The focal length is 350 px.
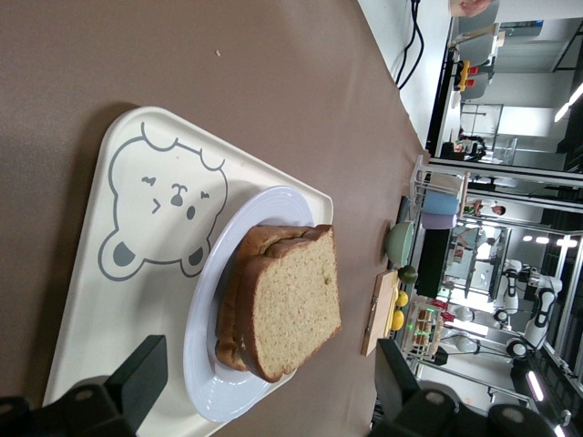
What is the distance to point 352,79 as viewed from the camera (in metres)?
0.534

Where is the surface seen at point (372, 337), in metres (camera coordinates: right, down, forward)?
(0.221, 0.325, 0.998)

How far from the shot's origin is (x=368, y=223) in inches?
30.67

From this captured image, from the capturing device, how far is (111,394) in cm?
11.6

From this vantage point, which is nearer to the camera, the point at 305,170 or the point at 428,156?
the point at 305,170

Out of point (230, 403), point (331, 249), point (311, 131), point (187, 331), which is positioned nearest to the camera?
point (187, 331)

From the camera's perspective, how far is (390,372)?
0.123 m

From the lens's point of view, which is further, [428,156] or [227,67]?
[428,156]

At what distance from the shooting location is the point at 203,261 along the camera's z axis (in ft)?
0.985

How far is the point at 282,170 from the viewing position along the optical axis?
39.6 cm

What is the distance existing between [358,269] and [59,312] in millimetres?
645

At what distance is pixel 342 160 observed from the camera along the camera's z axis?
55.9 centimetres

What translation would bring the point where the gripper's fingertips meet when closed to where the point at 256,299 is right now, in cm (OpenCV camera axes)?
(-1.8, -0.4, 10.2)

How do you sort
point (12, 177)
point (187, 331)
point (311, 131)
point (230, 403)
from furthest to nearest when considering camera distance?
1. point (311, 131)
2. point (230, 403)
3. point (187, 331)
4. point (12, 177)

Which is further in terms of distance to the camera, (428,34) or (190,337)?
(428,34)

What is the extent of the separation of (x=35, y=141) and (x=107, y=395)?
130 mm

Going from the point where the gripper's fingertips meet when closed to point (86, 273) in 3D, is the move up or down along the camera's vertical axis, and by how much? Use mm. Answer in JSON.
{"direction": "up", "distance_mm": 33}

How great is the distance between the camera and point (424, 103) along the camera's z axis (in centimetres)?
116.1

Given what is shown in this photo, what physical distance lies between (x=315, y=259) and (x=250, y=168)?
4.14 inches

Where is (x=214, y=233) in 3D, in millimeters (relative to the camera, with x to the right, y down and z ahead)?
(-69, 9, 305)

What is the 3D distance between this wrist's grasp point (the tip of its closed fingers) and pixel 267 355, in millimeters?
123

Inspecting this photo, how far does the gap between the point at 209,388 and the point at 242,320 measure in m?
0.071

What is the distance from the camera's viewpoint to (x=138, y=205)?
227mm

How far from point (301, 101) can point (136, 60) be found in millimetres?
224

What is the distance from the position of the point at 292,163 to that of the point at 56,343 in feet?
0.942

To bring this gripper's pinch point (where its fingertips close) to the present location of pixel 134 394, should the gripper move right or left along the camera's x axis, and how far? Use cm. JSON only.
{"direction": "left", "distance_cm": 4.5}

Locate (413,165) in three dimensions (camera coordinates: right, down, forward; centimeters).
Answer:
(39.4, -19.0, 116.8)
